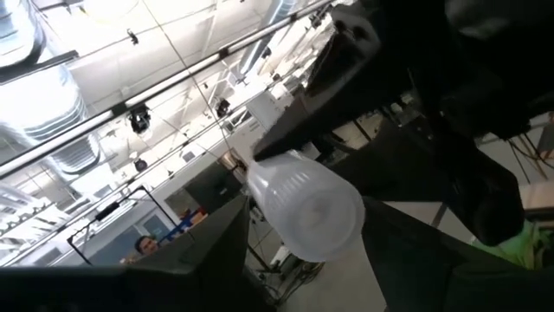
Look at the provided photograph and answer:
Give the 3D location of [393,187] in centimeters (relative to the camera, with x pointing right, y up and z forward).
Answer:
(5.6, -1.4, 13.7)

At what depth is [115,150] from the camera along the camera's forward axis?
386.9 cm

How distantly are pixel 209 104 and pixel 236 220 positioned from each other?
487.5 centimetres

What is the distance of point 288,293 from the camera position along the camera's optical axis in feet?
8.971

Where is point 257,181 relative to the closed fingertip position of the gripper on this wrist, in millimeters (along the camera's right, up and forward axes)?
(-20, 9, 12)

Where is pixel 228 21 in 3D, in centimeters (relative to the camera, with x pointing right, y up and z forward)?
(-65.5, 177.8, 361.7)

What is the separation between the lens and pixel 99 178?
392.1 cm

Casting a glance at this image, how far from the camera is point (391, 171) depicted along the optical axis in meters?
0.143

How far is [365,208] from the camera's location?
9.9 cm

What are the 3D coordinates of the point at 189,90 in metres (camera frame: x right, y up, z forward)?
(-1.320, 0.993, 4.088)

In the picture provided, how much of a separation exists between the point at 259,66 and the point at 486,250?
15.441ft

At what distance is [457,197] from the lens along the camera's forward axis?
0.140 metres

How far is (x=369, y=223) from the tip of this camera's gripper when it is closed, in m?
0.025

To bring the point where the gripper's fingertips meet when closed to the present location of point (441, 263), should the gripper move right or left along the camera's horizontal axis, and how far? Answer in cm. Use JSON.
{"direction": "right", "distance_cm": 2.5}

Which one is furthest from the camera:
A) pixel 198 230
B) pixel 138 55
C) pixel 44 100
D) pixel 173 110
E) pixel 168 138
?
pixel 168 138

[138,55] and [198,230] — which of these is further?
[138,55]

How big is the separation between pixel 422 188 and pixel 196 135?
4844mm

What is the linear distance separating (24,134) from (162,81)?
114.0 cm

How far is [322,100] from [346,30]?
0.102 feet

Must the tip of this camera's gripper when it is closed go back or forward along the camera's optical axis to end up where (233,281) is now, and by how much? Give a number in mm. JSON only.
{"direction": "back", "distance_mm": 28}

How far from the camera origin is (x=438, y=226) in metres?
2.069

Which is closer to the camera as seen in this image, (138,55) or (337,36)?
(337,36)

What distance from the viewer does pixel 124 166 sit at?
14.360 feet

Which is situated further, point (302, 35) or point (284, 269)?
point (302, 35)

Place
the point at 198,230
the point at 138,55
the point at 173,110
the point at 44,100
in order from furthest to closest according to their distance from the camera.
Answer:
the point at 173,110 > the point at 138,55 > the point at 44,100 > the point at 198,230

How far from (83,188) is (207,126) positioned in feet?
6.554

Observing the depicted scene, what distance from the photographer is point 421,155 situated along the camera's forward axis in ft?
0.464
